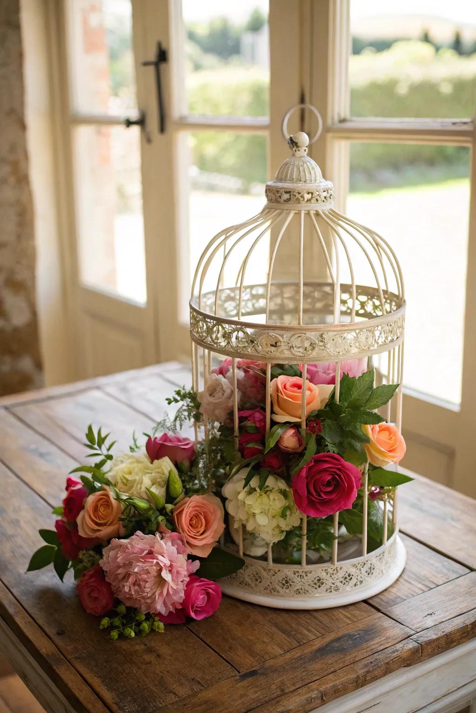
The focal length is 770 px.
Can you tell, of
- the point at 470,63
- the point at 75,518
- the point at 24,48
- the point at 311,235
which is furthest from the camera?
the point at 24,48

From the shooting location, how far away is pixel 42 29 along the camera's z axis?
118 inches

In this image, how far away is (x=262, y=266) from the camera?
2.23m

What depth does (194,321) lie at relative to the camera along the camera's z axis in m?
1.11

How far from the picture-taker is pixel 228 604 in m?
1.10

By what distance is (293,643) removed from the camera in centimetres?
100

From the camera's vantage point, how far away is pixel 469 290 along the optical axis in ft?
5.23

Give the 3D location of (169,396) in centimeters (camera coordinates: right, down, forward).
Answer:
(-17, 10, 192)

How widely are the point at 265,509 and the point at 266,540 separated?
54mm

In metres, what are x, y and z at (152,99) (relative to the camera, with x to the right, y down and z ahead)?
(-0.27, -0.83, 2.48)

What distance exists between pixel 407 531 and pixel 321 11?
1188mm

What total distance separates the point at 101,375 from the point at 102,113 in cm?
102

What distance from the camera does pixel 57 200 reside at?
10.4 ft

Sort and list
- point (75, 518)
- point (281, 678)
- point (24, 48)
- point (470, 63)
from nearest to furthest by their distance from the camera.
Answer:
1. point (281, 678)
2. point (75, 518)
3. point (470, 63)
4. point (24, 48)

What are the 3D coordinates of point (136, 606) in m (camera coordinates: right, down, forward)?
(-0.13, 0.33, 1.03)

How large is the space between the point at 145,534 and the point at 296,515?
210mm

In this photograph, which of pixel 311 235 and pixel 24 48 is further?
pixel 24 48

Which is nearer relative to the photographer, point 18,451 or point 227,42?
point 18,451

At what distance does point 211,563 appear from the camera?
3.57ft

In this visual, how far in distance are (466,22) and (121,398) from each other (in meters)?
1.14

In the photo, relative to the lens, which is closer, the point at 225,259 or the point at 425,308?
the point at 225,259

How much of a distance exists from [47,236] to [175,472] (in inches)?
90.3

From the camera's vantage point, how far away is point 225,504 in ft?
3.58
